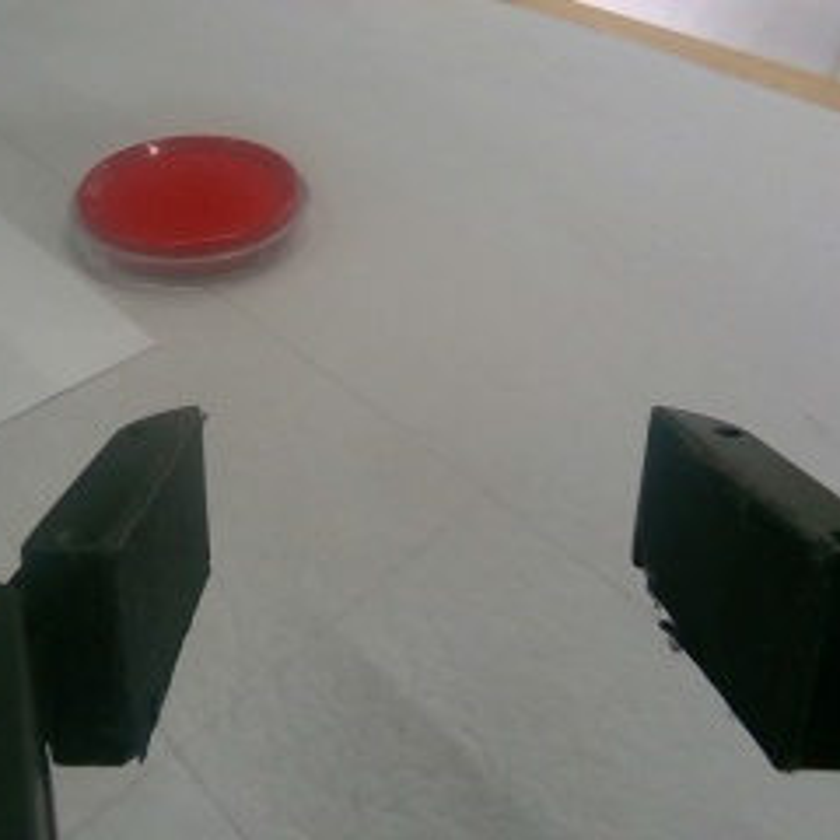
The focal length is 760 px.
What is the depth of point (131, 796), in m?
0.137
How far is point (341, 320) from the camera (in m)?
0.234
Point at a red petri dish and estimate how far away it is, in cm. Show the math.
Location: (190, 201)
Opposite edges: (78, 204), (302, 204)
Size in pixels = 302 − 78 = 224 px
True size ≈ 7.4 cm
Distance = focal length × true size / size in pixels = 760 × 7.4 / 224 = 25.1 cm
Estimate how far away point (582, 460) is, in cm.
19.7
